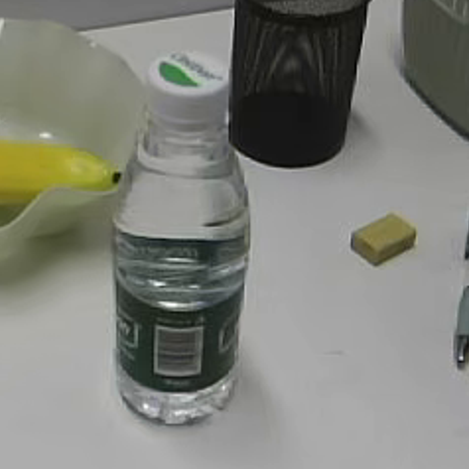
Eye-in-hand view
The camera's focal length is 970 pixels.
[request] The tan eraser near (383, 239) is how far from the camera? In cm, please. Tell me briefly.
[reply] The tan eraser near (383, 239) appears at a camera distance of 53.8cm.
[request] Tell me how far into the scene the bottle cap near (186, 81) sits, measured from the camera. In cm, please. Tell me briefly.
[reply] The distance between the lens and the bottle cap near (186, 81) is 34.1cm.
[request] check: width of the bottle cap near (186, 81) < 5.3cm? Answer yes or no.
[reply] Yes
